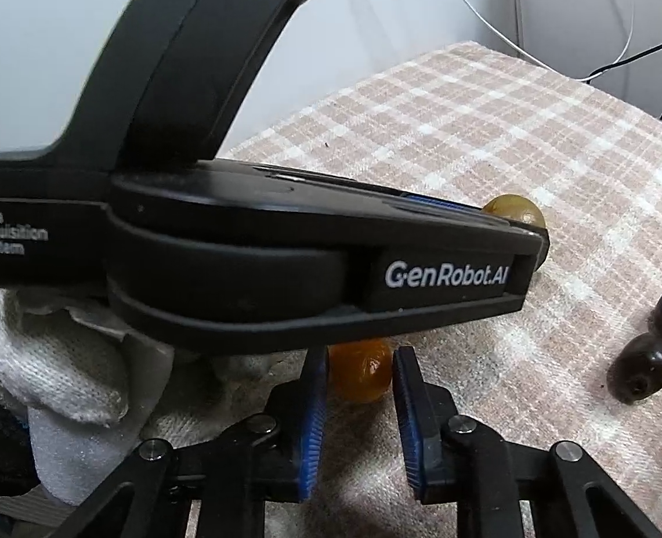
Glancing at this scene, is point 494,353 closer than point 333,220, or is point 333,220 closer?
point 333,220

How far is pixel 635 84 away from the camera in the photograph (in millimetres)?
265

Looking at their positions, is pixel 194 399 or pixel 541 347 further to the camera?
pixel 541 347

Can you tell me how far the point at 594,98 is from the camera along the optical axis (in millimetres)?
204

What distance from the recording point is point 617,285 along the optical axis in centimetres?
12.3

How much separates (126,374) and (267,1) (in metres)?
0.085

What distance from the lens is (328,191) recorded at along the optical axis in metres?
0.056

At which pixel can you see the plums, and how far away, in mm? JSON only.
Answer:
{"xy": [639, 367], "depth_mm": 87}

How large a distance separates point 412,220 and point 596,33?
1.510 feet

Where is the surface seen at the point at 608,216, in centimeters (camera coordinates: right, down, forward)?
(14.4, -2.7, 14.4)

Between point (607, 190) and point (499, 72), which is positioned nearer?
point (607, 190)

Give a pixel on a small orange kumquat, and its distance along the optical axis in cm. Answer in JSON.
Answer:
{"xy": [360, 376], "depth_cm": 11.6}

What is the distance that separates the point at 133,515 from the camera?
4.6cm

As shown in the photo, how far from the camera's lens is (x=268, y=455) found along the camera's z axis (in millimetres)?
72

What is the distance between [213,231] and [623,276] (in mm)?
170

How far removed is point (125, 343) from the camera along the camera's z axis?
0.242 feet

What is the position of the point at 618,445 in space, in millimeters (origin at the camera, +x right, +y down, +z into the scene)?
(103, 65, 86)

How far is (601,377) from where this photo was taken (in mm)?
105

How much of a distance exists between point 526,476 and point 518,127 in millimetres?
219
